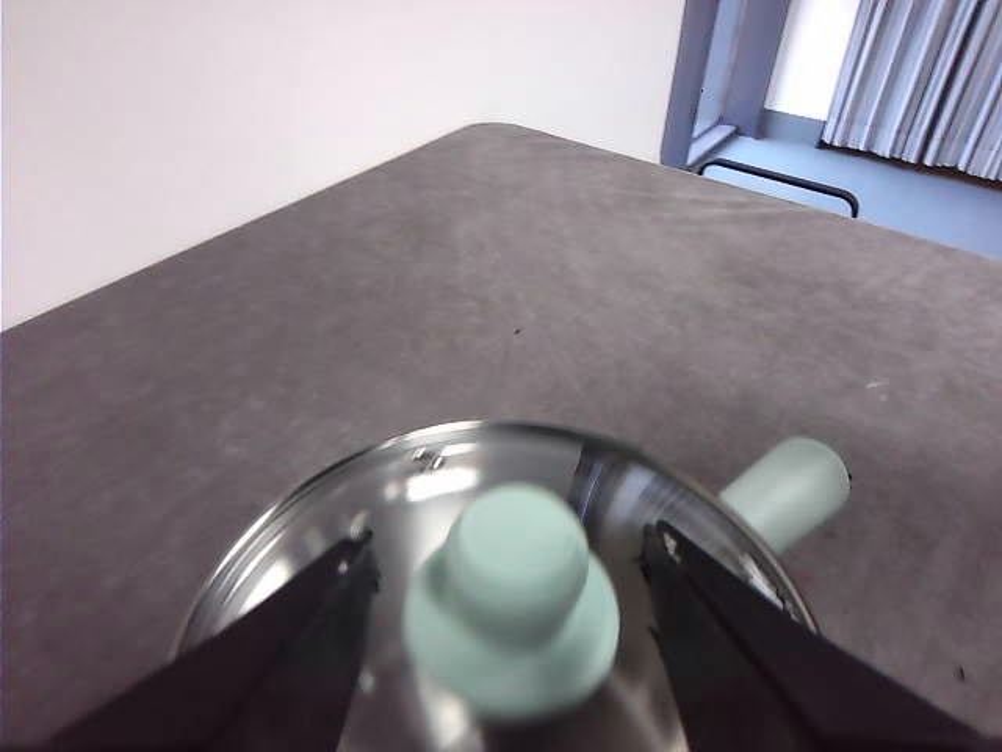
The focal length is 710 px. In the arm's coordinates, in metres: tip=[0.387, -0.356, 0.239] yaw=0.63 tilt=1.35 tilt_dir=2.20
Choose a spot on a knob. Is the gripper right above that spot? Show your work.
Knob: at (517, 603)
Going straight down, the gripper lands at: (514, 602)
Offset right in the picture ~ 0.001 m
Offset up in the picture ~ 0.000 m
Picture right, in the arm's axes = (cos(yaw), sin(yaw)) = (cos(0.63), sin(0.63)) = (0.808, 0.589)
Picture up, in the arm's axes = (-sin(yaw), cos(yaw)) = (-0.589, 0.808)
Move = offset right * picture right + offset up * picture up = 0.001 * (0.808, 0.589) + 0.000 * (-0.589, 0.808) = (0.001, 0.001) m
Target = tip + move = (0.387, -0.356) + (0.001, 0.001) = (0.388, -0.355) m
Distance to move = sqrt(0.001**2 + 0.001**2) = 0.001 m
Lined up (within 0.02 m)? 0.001 < 0.02, so yes
